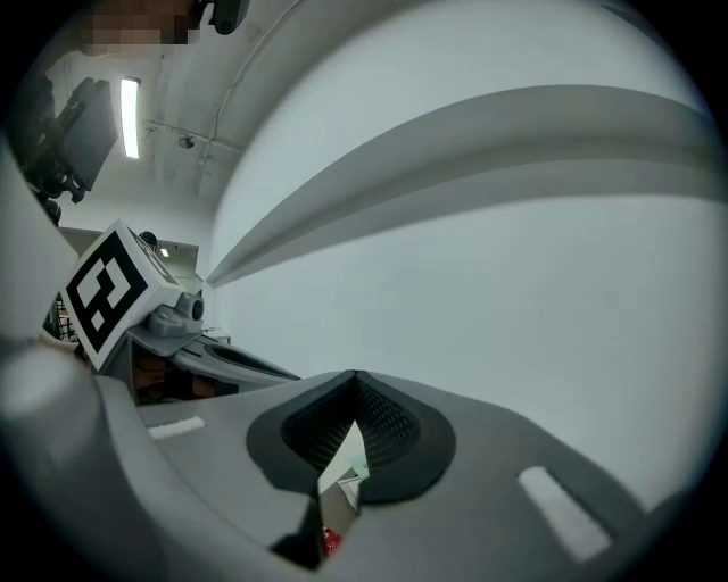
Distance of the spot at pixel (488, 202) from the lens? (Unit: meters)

approximately 0.30 m

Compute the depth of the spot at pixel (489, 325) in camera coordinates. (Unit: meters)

approximately 0.30 m

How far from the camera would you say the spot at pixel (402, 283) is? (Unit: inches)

approximately 17 in

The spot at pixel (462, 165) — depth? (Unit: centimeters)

approximately 33 cm

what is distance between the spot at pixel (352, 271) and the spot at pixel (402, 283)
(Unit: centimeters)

approximately 17 cm

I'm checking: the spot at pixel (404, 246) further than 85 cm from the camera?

no

